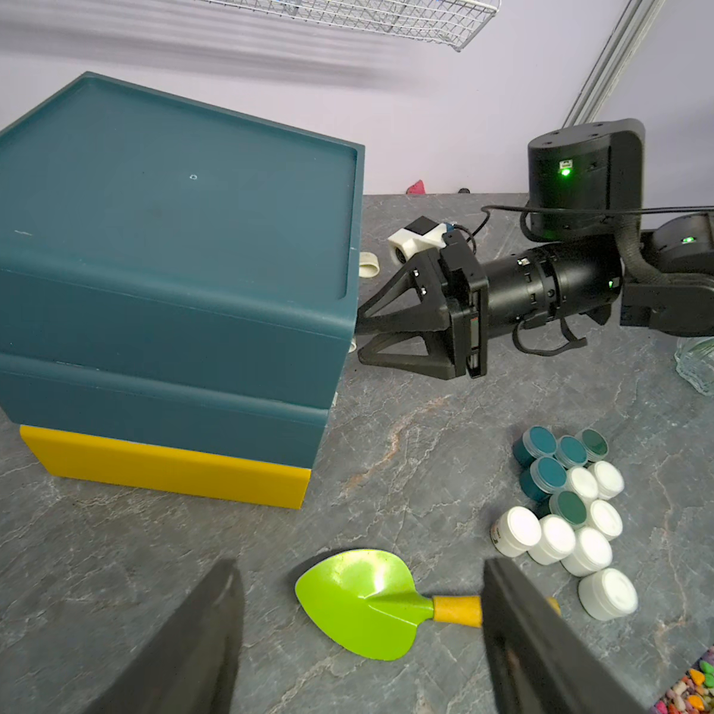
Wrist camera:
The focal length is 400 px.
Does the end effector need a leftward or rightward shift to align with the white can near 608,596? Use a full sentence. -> To line up with the white can near 608,596, the gripper must shift right.
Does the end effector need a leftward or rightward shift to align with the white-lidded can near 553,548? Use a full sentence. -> To line up with the white-lidded can near 553,548, the gripper must shift right.
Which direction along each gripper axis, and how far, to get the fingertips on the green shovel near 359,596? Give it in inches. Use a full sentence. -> Along the gripper's own axes, the green shovel near 359,596 is offset from the fingertips by 0.1 inches to the right, 8.6 inches down and 5.5 inches forward.
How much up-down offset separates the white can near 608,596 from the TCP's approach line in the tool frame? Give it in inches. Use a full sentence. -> From the hand camera's perspective, the white can near 608,596 is offset from the gripper centerline by 9.5 inches down.
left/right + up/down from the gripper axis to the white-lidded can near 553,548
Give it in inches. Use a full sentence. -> The in-plane displacement from the gripper axis to the white-lidded can near 553,548 amounts to 6.9 inches to the right and 8.7 inches down.
